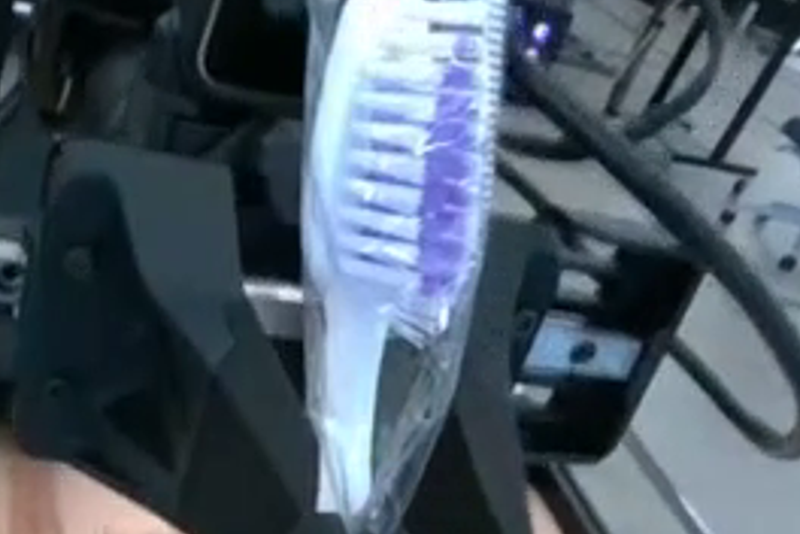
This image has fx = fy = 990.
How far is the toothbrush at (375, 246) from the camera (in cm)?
10.5
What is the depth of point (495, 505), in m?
0.135
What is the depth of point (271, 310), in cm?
18.4
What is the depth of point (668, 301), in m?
0.213
